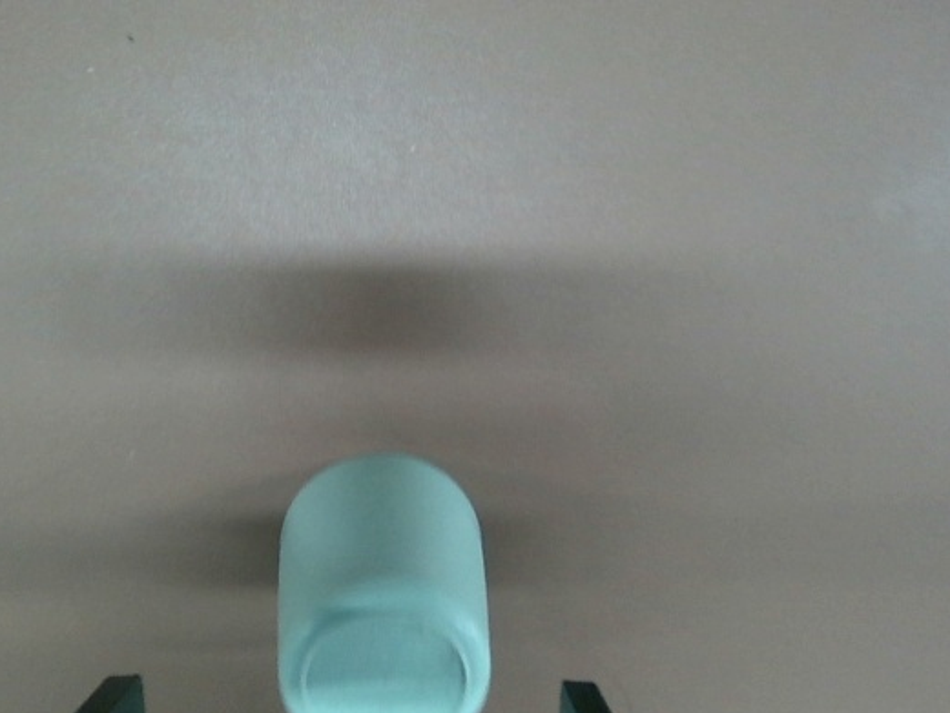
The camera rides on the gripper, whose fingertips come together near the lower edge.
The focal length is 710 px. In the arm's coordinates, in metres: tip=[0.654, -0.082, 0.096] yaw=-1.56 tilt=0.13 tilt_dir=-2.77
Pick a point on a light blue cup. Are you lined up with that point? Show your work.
Light blue cup: pixel (383, 578)
Spot straight below the gripper: (359, 656)
Error right in the picture ≈ 0.007 m
Error up in the picture ≈ 0.017 m
Picture right, in the arm's axes = (cos(yaw), sin(yaw)) = (cos(-1.56), sin(-1.56)) = (0.011, -1.000)
Picture up, in the arm's axes = (-sin(yaw), cos(yaw)) = (1.000, 0.011)
Move = error right × picture right + error up × picture up = 0.007 × (0.011, -1.000) + 0.017 × (1.000, 0.011) = (0.017, -0.007) m
Target = tip + move = (0.654, -0.082) + (0.017, -0.007) = (0.671, -0.089) m
Length of the move = √(0.017² + (-0.007)²) = 0.018 m
Lined up (within 0.02 m)? 0.018 < 0.02, so yes
